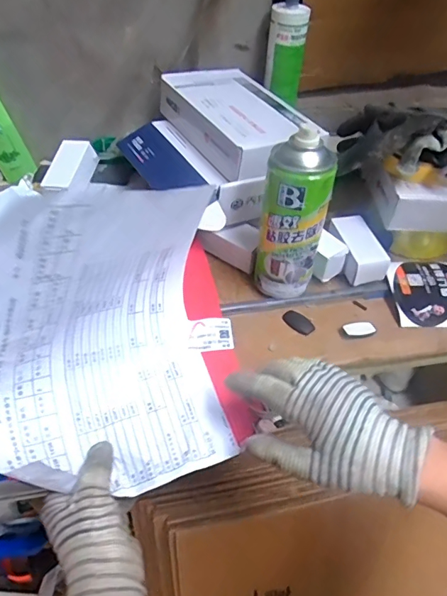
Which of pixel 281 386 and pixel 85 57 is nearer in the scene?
pixel 281 386

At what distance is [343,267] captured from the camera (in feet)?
1.77

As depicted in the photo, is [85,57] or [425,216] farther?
[85,57]

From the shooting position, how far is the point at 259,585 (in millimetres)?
902

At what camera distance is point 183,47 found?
23.40 inches

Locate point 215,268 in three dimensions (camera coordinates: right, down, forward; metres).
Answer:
(-0.010, -0.036, 0.554)

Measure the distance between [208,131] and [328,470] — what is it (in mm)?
377

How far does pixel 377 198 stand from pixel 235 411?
0.34 m

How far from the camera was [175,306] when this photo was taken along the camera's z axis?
1.544ft

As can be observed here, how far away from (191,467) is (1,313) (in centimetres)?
19.5

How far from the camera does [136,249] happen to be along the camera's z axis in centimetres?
39.7

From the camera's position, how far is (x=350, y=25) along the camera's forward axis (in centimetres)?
72.0

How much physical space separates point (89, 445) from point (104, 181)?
1.187ft

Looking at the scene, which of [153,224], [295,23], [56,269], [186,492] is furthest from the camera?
[295,23]

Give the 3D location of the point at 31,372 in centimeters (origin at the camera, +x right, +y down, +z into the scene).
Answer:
(-16.1, 6.3, 38.3)

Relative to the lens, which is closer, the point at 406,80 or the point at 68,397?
the point at 68,397

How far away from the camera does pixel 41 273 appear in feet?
1.07

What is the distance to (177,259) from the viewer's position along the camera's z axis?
17.91 inches

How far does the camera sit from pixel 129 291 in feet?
1.39

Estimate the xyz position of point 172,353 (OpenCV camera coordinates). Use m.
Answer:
(-0.050, 0.055, 0.449)

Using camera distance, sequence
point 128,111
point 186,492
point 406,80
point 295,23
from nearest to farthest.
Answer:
point 186,492 < point 295,23 < point 128,111 < point 406,80

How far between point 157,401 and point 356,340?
222mm

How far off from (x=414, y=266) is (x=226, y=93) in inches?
12.51
